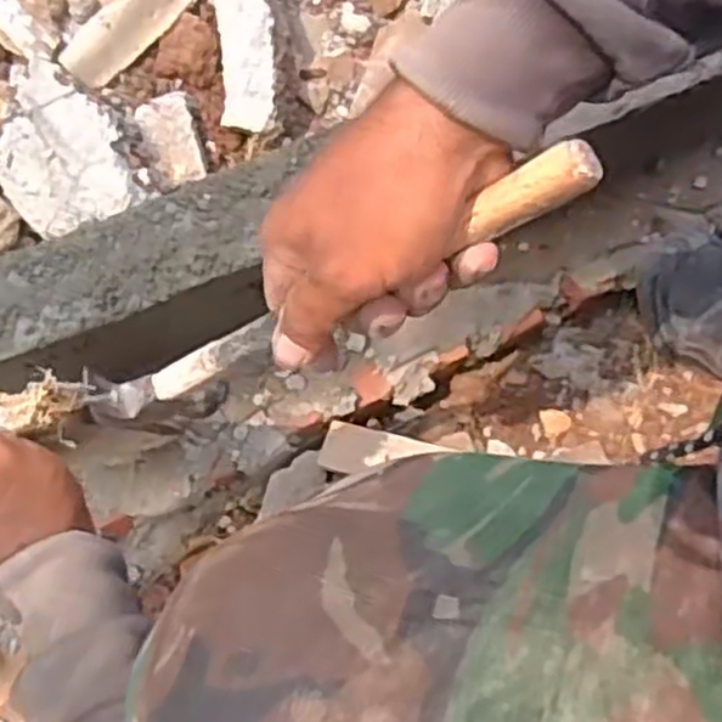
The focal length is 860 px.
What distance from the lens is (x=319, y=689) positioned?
9.83 inches

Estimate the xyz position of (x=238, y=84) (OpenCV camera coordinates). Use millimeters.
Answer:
(-121, -270, 833)

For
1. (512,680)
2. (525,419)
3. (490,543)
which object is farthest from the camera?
(525,419)

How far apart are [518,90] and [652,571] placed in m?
0.180

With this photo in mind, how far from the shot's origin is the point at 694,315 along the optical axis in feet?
2.661

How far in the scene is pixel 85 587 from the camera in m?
0.364

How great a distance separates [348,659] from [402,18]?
75.5cm

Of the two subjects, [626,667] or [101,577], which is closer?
[626,667]

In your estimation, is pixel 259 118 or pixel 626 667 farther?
pixel 259 118

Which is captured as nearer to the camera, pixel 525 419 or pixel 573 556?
pixel 573 556

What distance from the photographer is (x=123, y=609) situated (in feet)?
1.205

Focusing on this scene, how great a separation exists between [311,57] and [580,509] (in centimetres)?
67.1

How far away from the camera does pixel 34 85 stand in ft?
2.580

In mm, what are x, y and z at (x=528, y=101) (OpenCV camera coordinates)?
(61, -97, 330)

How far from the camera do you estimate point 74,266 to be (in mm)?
597

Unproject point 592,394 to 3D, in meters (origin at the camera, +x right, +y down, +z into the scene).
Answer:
(0.213, 0.031, 0.832)

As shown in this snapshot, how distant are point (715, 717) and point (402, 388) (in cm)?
49.3

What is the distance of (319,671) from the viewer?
0.251 metres

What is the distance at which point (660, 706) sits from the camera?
283 millimetres

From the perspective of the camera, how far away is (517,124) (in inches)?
12.98

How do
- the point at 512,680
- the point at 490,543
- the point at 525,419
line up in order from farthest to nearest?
the point at 525,419 → the point at 490,543 → the point at 512,680

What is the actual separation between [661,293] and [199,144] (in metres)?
0.459

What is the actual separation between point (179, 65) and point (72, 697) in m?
0.682
